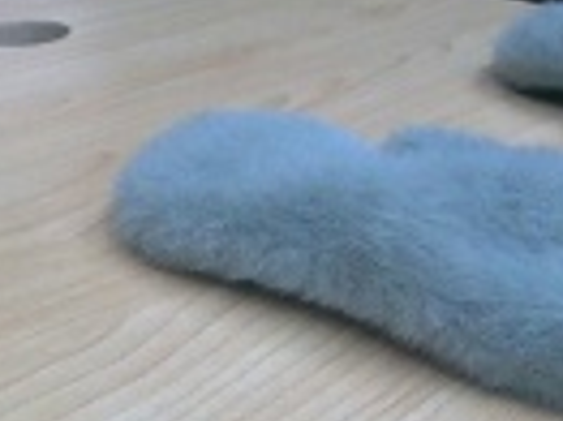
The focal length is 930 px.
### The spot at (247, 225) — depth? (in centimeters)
24.7 cm from the camera.

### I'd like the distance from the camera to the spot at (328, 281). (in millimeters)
Close to 237 mm.

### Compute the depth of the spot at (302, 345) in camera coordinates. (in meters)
Close to 0.232 m.

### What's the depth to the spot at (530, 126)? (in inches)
Its depth is about 14.7 in.

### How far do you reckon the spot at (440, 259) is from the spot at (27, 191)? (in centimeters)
The distance is about 15.3 cm.

